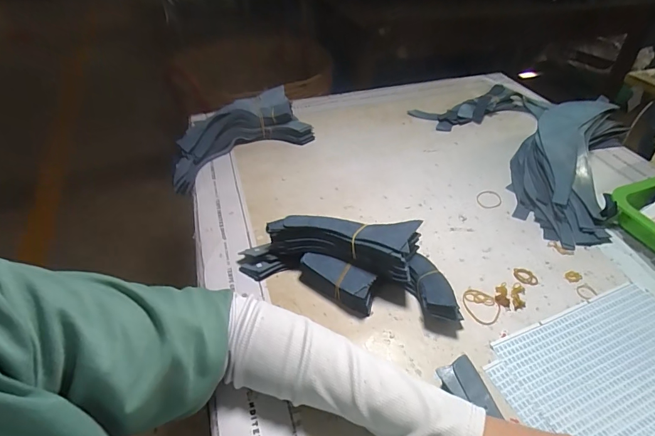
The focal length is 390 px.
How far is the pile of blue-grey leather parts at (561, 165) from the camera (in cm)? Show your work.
Edge pixels: (567, 102), (567, 248)
True span ≈ 23.2 cm
Apparent span = 248 - 102 = 146 px
Depth = focal length × true span / apparent span = 390 × 23.2 / 146 = 62.0 cm
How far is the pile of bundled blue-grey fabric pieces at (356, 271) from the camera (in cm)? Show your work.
Edge pixels: (238, 269), (447, 278)
True span ≈ 23.4 cm
Apparent span = √((447 - 238)² + (278 - 269)²) = 209 px
Depth = focal length × true span / apparent span = 390 × 23.4 / 209 = 43.7 cm
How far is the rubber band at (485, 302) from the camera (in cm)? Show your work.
Edge pixels: (461, 297), (500, 312)
True span ≈ 4.7 cm
Apparent span = √((500 - 461)² + (312 - 297)²) = 42 px
Depth = focal length × true span / apparent span = 390 × 4.7 / 42 = 43.6 cm
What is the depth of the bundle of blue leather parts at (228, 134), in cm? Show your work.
Edge pixels: (173, 183), (311, 126)
True span ≈ 24.7 cm
Apparent span = √((311 - 173)² + (183 - 126)²) = 149 px
Depth = focal length × true span / apparent span = 390 × 24.7 / 149 = 64.7 cm
